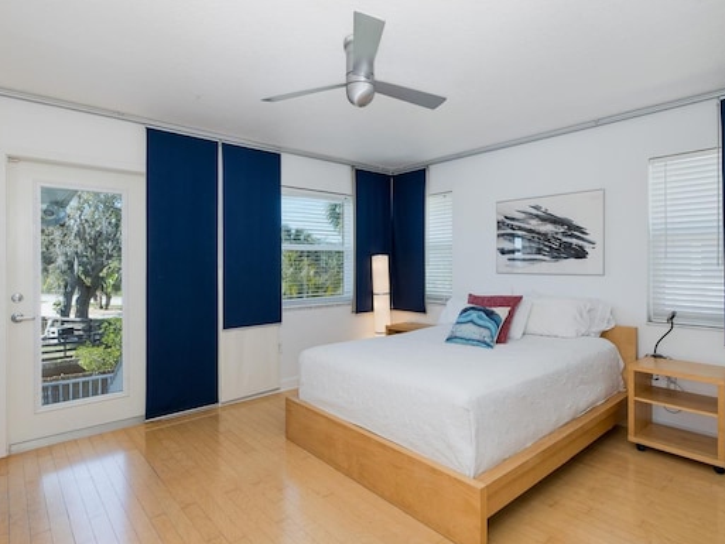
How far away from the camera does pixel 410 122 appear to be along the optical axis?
138 inches

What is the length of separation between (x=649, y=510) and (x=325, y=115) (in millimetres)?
3329

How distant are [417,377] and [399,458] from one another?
16.9 inches

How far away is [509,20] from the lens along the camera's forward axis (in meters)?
2.02

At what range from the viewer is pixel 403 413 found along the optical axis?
7.39 ft

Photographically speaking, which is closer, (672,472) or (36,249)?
(672,472)

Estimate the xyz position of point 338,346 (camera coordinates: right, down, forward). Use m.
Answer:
(-0.17, 0.54, 3.00)

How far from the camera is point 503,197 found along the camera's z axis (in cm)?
412

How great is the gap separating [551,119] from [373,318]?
2.92m

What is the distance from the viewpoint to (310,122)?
139 inches

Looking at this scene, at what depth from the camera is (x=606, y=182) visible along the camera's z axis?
340 centimetres

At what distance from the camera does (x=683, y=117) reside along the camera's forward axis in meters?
2.99

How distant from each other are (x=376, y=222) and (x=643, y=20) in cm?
341

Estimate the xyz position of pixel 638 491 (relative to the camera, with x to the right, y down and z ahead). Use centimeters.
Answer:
(159, 126, 237)

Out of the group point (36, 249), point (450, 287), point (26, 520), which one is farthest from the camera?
point (450, 287)

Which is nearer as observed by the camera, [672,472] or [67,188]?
[672,472]

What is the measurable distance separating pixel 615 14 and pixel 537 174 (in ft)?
6.41

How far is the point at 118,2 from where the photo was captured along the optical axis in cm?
194

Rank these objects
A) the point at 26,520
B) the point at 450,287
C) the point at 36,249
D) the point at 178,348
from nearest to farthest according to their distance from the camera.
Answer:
the point at 26,520 → the point at 36,249 → the point at 178,348 → the point at 450,287

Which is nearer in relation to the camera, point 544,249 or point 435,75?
point 435,75

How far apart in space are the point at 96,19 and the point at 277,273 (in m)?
2.57

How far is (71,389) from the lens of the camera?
3272 millimetres

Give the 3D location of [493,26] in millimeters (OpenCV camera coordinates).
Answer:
(662, -1235, 2068)
